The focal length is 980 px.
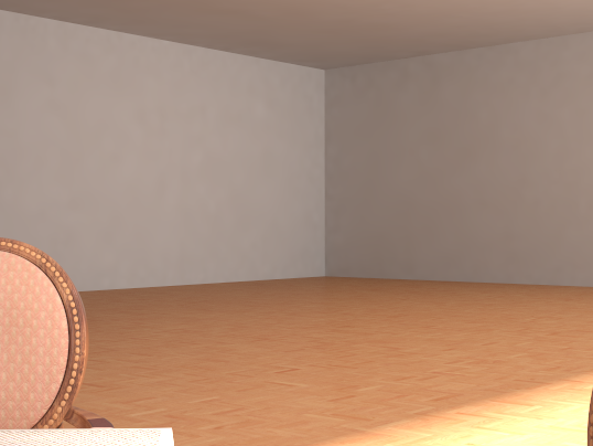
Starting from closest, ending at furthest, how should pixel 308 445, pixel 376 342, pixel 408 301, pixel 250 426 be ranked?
1. pixel 308 445
2. pixel 250 426
3. pixel 376 342
4. pixel 408 301

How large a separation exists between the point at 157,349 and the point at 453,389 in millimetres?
2684

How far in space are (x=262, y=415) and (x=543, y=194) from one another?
481 inches

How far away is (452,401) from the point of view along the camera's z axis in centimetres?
538

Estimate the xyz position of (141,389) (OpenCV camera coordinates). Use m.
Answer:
(-0.91, 0.98, 5.68)

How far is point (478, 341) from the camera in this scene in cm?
820

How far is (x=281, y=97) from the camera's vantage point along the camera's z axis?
1815 centimetres

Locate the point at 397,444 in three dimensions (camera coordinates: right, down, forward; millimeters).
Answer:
(439, 967, 4293)

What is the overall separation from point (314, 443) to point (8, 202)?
1020cm

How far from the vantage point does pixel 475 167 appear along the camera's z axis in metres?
17.1

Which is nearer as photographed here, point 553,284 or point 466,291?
point 466,291

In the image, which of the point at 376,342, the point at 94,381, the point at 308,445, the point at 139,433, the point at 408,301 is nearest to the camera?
the point at 139,433

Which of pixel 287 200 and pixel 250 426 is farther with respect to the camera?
pixel 287 200

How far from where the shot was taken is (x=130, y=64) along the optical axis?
15.3 meters

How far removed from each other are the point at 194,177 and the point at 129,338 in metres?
8.28

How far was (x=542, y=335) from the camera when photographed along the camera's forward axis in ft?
28.6

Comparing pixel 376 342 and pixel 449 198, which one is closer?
pixel 376 342

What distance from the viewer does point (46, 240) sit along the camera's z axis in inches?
552

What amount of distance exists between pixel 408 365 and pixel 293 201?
1178 centimetres

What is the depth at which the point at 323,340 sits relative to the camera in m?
8.22

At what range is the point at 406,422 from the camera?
4780 millimetres

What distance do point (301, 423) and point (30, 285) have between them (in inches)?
123

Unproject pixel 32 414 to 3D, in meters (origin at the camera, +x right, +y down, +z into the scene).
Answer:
(-0.48, 0.35, 1.73)
